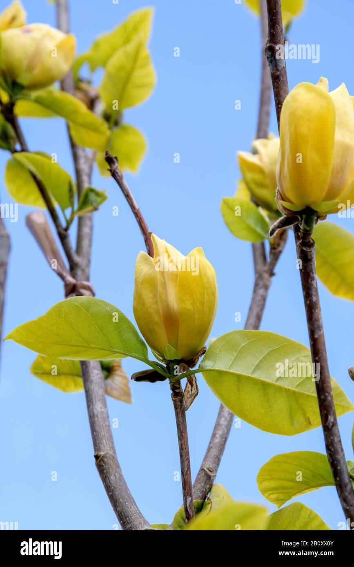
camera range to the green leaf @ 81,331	54.5 centimeters
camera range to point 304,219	49.6 centimeters
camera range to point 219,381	54.1 centimeters
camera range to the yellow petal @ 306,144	48.2 centimeters
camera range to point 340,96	50.0 centimeters
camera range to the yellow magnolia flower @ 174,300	52.1 centimeters
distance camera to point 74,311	54.3 centimeters
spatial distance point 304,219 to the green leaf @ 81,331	16.3 centimeters
